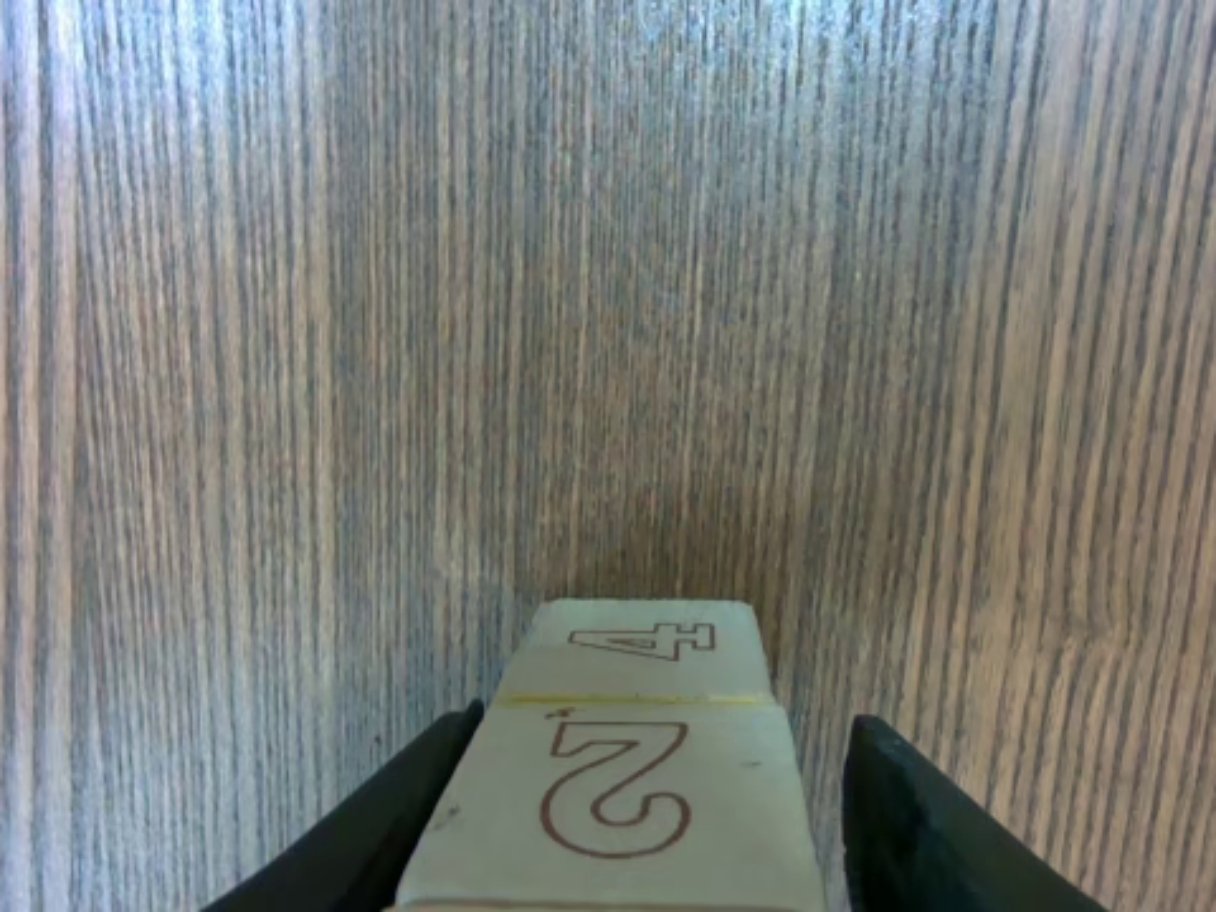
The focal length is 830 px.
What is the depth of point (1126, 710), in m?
0.12
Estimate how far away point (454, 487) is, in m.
0.11
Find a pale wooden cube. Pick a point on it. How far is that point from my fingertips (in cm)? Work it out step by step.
Where the fingertips would meet: at (661, 755), depth: about 9.5 cm
Pale wooden cube: at (616, 806), depth: about 6.4 cm
Forward = object depth - fingertip depth = 6.4 - 9.5 = -3.1 cm
Right of the fingertips: about -0.3 cm
Down from the fingertips: about -0.7 cm
Total distance = sqrt(forward^2 + right^2 + down^2) = sqrt((-3.1)^2 + (-0.3)^2 + (-0.7)^2) = 3.2 cm
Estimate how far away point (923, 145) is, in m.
0.10
